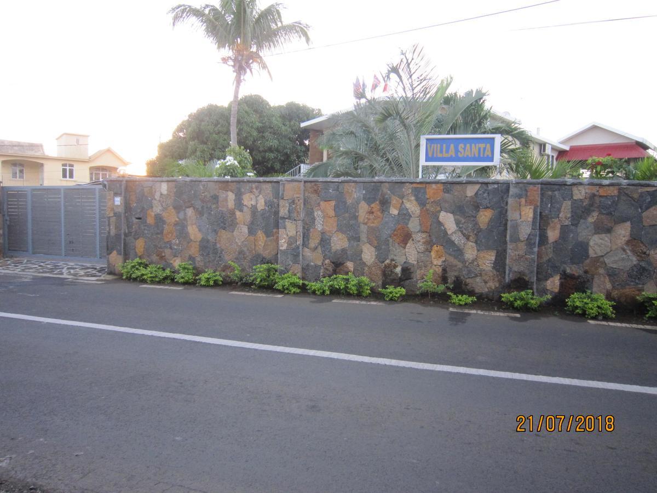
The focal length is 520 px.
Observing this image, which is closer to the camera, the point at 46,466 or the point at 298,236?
the point at 46,466

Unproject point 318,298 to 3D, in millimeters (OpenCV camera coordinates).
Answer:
(-180, 931, 9172)

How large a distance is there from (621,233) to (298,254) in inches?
218

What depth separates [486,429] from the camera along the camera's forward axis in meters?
4.07

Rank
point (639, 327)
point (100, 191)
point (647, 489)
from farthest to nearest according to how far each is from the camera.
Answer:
point (100, 191) → point (639, 327) → point (647, 489)

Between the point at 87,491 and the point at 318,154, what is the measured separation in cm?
2259

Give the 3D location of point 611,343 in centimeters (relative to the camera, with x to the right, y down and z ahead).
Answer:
(357, 122, 649)

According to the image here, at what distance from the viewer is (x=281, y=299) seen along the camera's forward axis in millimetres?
9086

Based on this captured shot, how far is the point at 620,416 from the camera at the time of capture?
4.34 meters

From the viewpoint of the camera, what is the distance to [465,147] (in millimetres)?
9445

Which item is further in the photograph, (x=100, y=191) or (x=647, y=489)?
(x=100, y=191)

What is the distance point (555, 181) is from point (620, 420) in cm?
500

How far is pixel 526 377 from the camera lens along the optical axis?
17.1 feet

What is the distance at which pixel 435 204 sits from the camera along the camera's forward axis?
9.11 meters

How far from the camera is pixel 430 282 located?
8.95m

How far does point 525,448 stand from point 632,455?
2.41 feet

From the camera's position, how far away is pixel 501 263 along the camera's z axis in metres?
8.72

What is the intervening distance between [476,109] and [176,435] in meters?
9.81

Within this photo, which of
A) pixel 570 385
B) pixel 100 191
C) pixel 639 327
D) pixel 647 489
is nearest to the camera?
pixel 647 489

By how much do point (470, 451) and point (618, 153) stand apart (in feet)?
78.9

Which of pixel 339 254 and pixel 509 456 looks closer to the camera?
pixel 509 456

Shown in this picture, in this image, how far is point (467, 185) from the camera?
29.2 feet

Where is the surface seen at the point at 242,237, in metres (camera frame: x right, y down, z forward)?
(-1.76, -0.18, 10.52)
